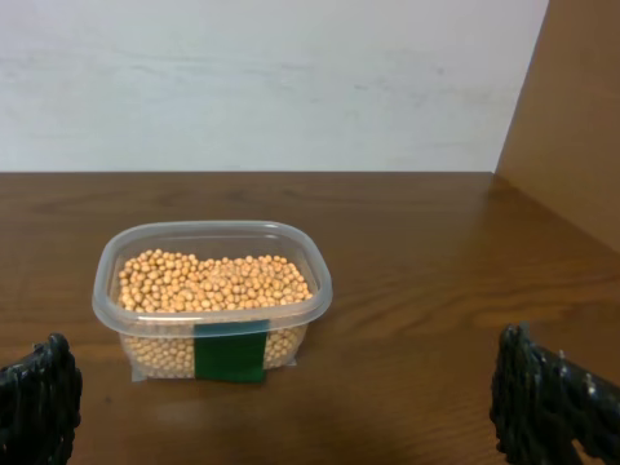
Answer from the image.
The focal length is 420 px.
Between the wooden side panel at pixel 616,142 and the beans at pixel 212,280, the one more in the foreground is the beans.
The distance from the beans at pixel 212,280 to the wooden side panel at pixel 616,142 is 55 cm.
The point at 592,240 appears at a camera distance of 55 cm.
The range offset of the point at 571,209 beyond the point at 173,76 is 9 cm.
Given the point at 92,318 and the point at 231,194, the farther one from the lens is the point at 231,194.
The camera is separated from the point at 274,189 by 58 cm.
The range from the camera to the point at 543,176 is 66 cm.
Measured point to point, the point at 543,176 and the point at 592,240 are 15 cm apart.
